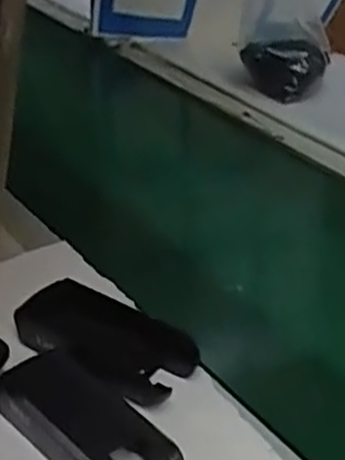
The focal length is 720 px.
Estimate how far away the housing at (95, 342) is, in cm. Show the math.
Edge pixels: (29, 297), (188, 377)
True span ≈ 11.0 cm
Span in the image = √((188 − 29)² + (377 − 297)²) = 178 px
Distance from the camera = focal length × true span ÷ span in the image = 720 × 11.0 ÷ 178 = 44.5 cm
